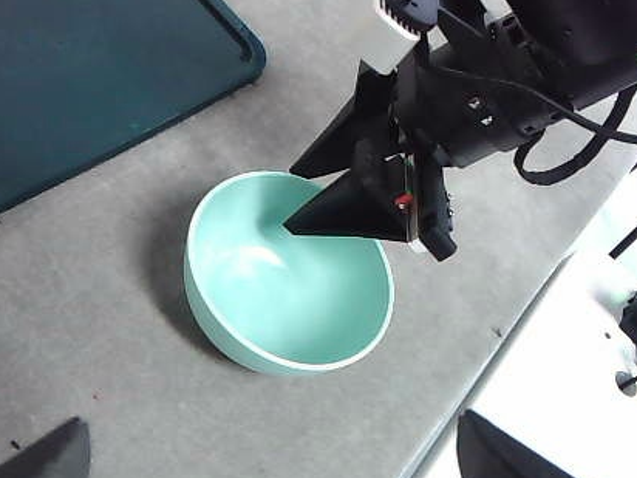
Comparing how far pixel x=78, y=353 and pixel x=622, y=324 are from the camera, the nearer is pixel x=78, y=353.
Pixel x=597, y=217 has a depth from the camera of 64.2 centimetres.
Pixel x=433, y=266 appears at a camera distance of 50.5 centimetres.
By my estimate, pixel x=404, y=194 is 35.3 centimetres from the camera.
The segment joining pixel x=597, y=217 and pixel x=78, y=353 has a length of 47.4 centimetres.
From the viewpoint of this photo, pixel x=158, y=14 is 50.2 centimetres away.
In this image, the depth of pixel x=22, y=231 is roughly 37.6 centimetres.
